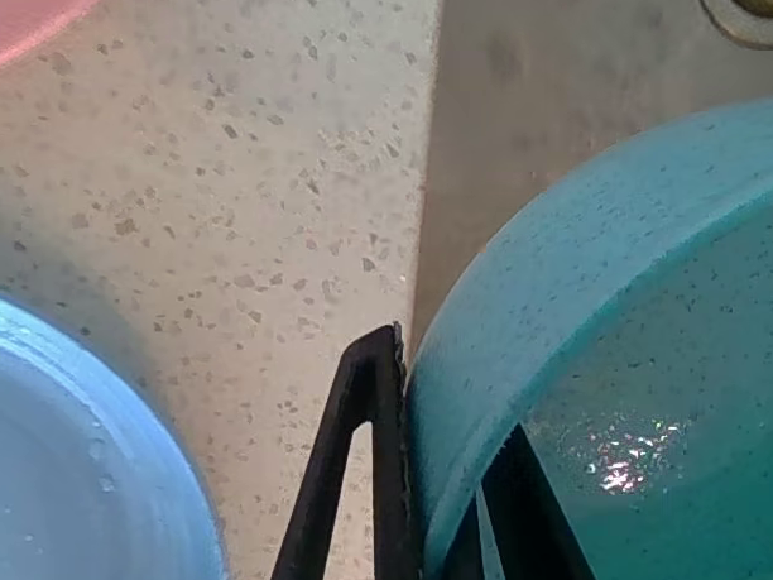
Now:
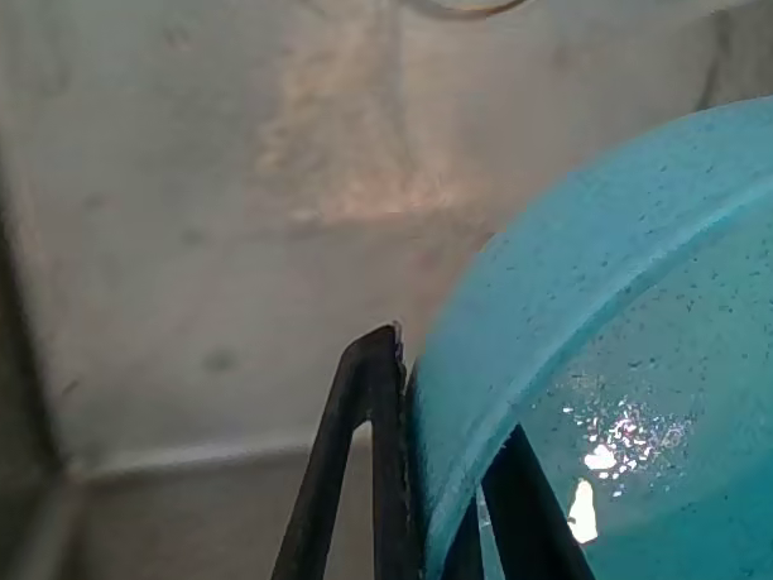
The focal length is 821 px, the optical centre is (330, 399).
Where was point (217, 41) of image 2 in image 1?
[556, 30]
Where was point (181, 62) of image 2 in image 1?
[522, 42]
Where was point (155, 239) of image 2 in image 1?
[461, 189]
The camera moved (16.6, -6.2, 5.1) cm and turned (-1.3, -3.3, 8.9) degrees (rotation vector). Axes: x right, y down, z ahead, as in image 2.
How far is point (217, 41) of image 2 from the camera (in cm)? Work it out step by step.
Same point in image 1: (556, 30)
Lens distortion: small
Corrected for the turn = (556, 30) rotated by (1.3, 3.3, -8.9) degrees = (547, -34)
Shift in x = 547 - 217 = 330 px
Pixels from centre = 547 - 330 = 217 px
Depth = (focal length * move right - pixels from centre * move ahead) / shift = (821 * 16.6 - 217 * 5.1) / 330 = (13628.6 - 1106.7) / 330 = 12521.9 / 330 = 37.9 cm
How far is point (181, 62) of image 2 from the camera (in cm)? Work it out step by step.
Same point in image 1: (522, 42)
Lens distortion: small
Corrected for the turn = (522, 42) rotated by (1.3, 3.3, -8.9) degrees = (514, -15)
Shift in x = 514 - 181 = 333 px
Pixels from centre = 514 - 330 = 184 px
Depth = (focal length * move right - pixels from centre * move ahead) / shift = (821 * 16.6 - 184 * 5.1) / 333 = (13628.6 - 938.4) / 333 = 12690.2 / 333 = 38.1 cm
